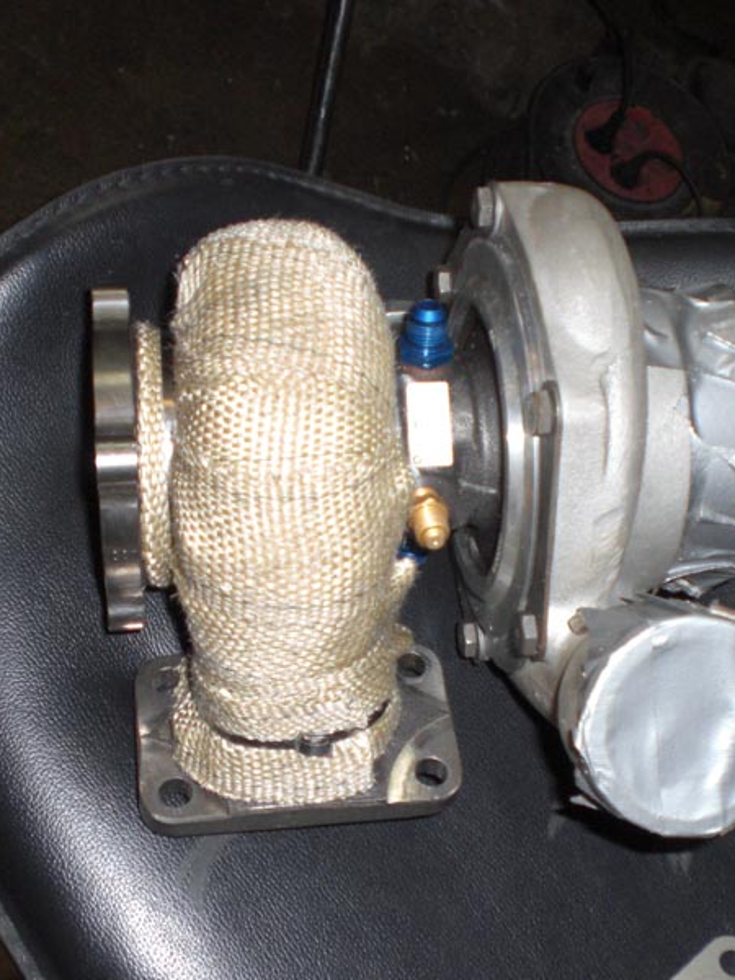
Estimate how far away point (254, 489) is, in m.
0.395
